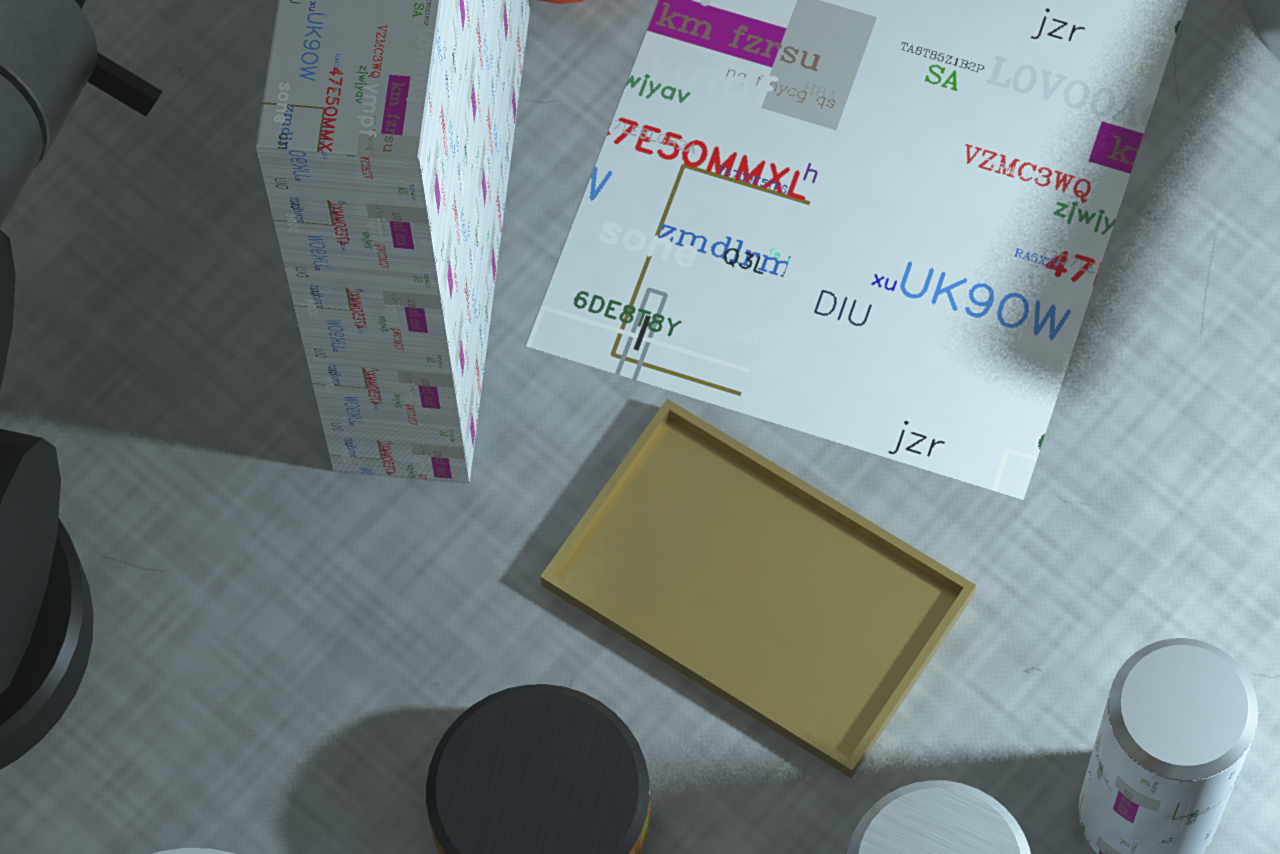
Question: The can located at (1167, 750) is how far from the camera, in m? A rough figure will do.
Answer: 1.4 meters

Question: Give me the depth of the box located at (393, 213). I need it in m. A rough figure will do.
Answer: 1.4 meters

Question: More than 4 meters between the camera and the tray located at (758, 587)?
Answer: nope

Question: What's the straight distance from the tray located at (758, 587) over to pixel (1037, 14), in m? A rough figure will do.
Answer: 0.3 meters

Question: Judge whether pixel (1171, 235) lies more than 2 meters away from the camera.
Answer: nope

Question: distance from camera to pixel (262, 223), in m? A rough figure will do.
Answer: 1.6 meters

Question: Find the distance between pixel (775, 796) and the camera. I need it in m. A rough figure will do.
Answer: 1.5 meters

